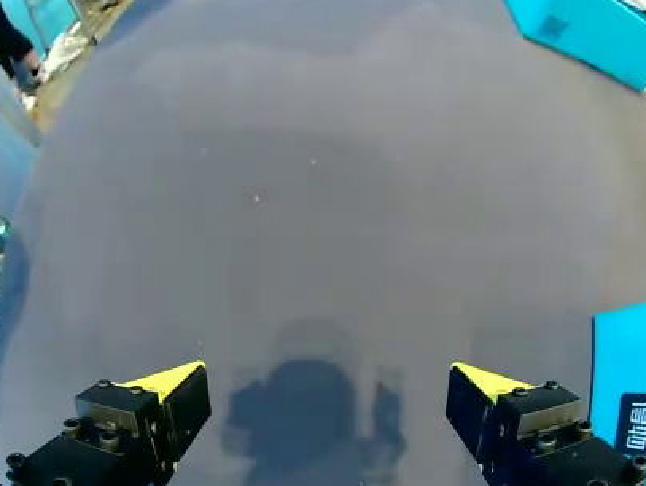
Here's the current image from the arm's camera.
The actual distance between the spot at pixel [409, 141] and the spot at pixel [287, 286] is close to 6.9 in.
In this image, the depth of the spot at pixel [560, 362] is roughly 9.3 in.
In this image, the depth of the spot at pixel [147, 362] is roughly 9.2 in.
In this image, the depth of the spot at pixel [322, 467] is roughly 8.4 in.
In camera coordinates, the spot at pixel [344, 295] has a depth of 10.0 in.
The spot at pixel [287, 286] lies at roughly 10.1 in from the camera.
